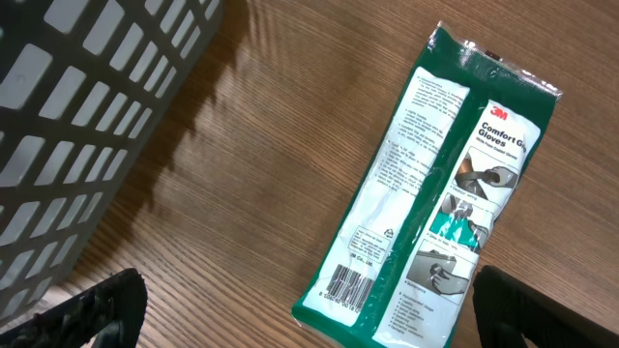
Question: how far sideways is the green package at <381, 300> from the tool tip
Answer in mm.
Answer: Around 61 mm to the right.

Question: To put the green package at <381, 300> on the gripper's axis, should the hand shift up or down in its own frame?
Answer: The gripper should go down.

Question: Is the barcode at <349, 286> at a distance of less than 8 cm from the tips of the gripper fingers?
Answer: No

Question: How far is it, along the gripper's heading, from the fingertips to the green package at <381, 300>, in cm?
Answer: The green package at <381, 300> is 12.4 cm ahead.

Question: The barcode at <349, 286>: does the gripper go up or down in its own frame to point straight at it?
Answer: It's down.

